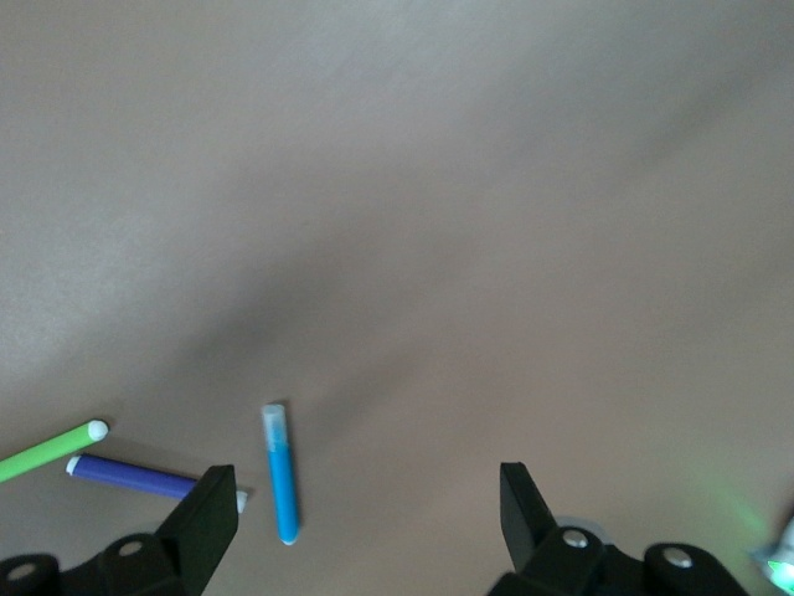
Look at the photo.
The fingertips would draw even with the blue marker at pixel column 274, row 419 after a forward move of 0.19 meters.
For alignment with the blue marker at pixel column 274, row 419, the direction of travel is left.
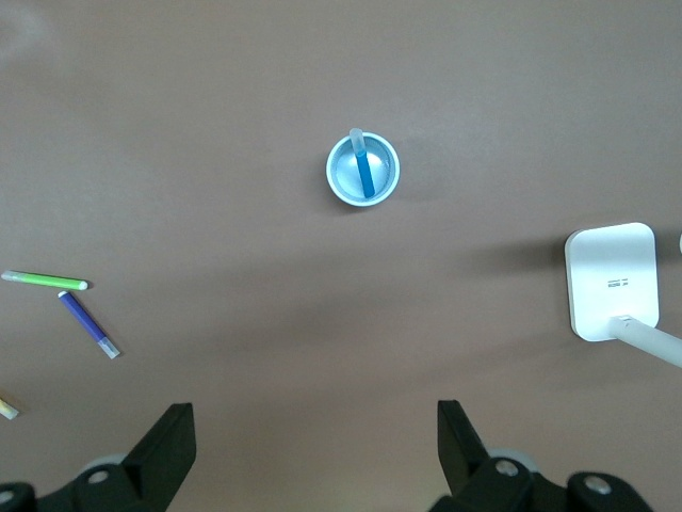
The fingertips would draw even with the light blue cup after a forward move of 0.39 meters.
For alignment with the light blue cup, the direction of travel is right.
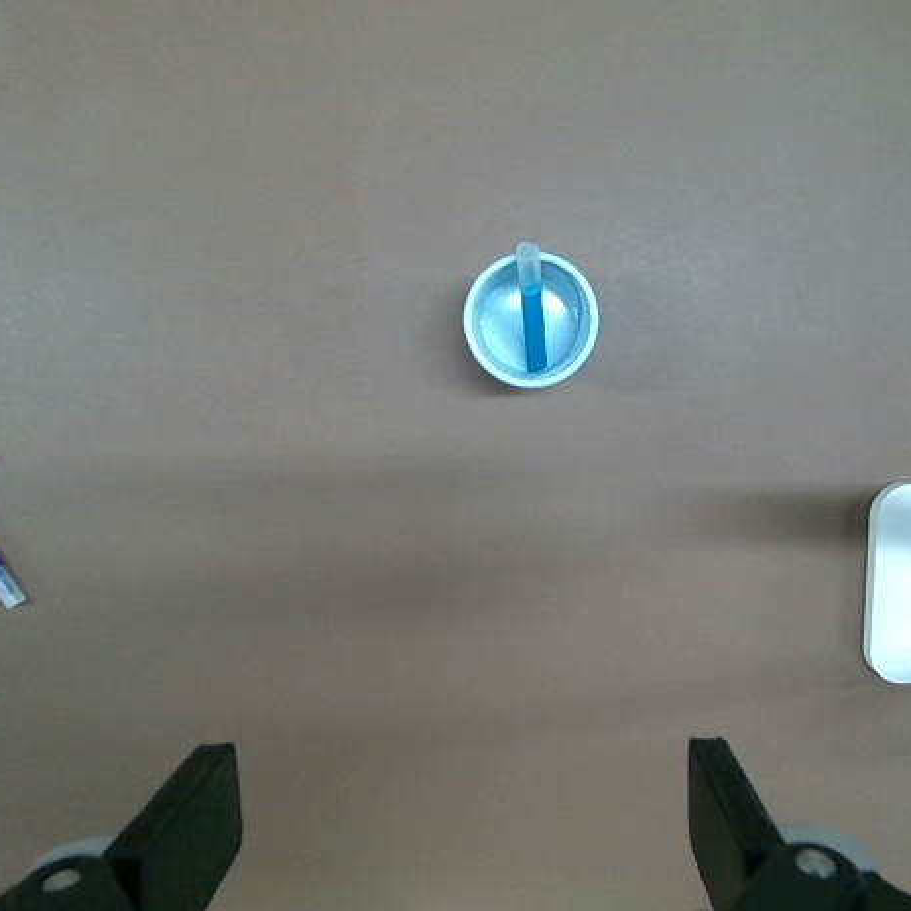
The fingertips would draw even with the light blue cup after a forward move of 0.39 meters.
For alignment with the light blue cup, the direction of travel is right.
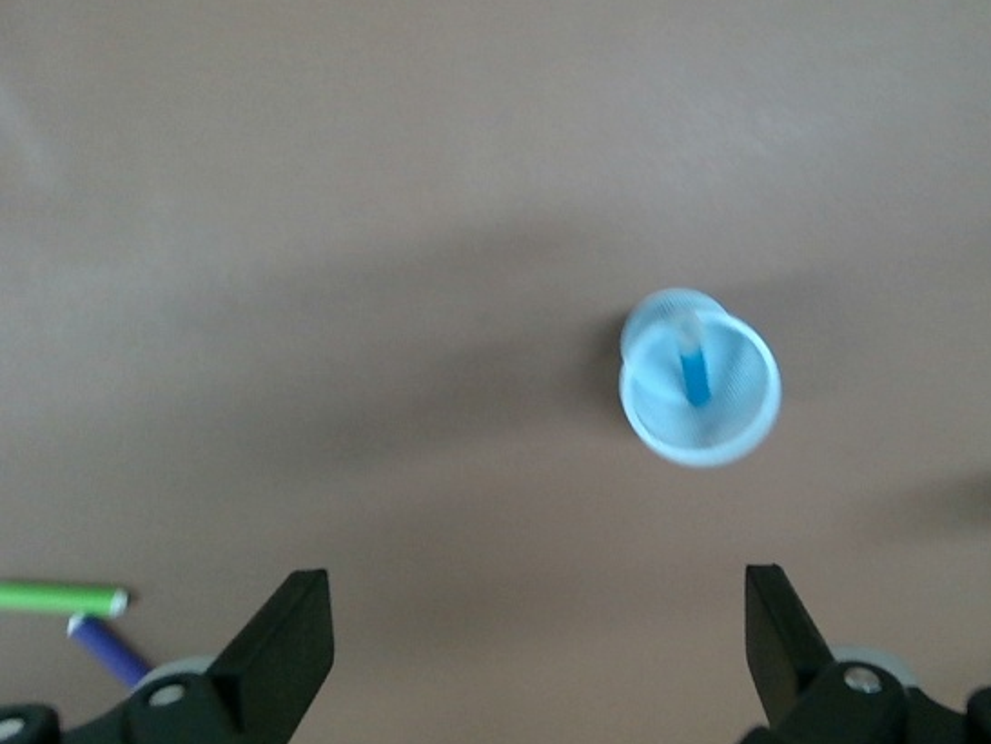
The fingertips would draw even with the light blue cup after a forward move of 0.27 meters.
For alignment with the light blue cup, the direction of travel is right.
